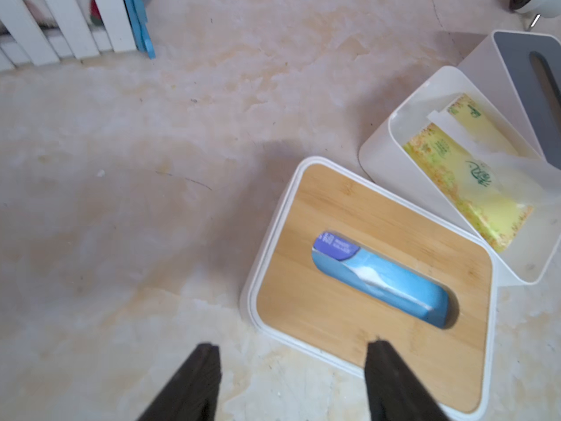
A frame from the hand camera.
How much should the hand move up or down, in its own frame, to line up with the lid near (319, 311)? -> Down by 66 mm.
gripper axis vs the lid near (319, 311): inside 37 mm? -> no
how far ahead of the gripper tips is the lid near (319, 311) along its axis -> 79 mm.
